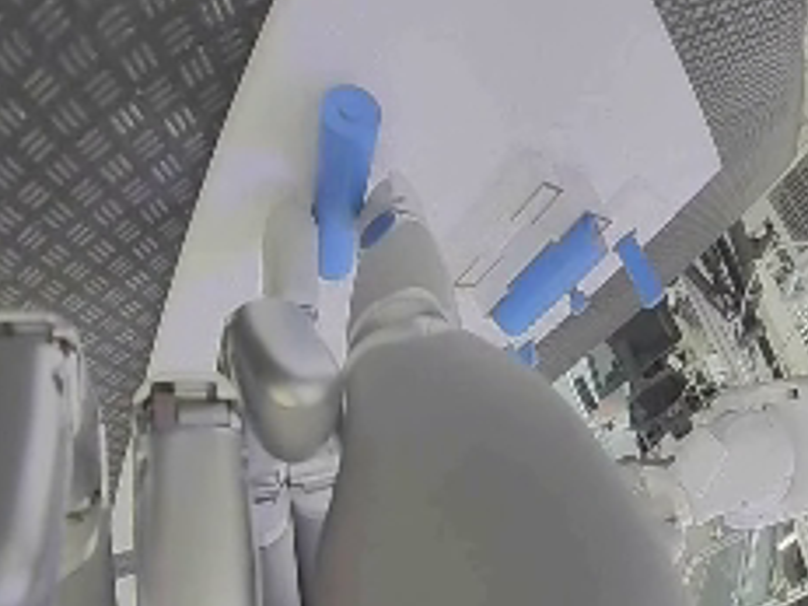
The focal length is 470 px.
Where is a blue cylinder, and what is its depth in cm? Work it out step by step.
Pixel: (578, 250)
Opposite edges: (501, 325), (603, 224)
Apparent span = sqrt((603 - 501)^2 + (325 - 224)^2) = 144 px
True span ≈ 6.3 cm
Depth = focal length * true span / apparent span = 470 * 6.3 / 144 = 20.6 cm
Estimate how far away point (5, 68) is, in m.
0.064
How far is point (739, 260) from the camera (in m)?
0.678
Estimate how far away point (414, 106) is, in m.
0.121
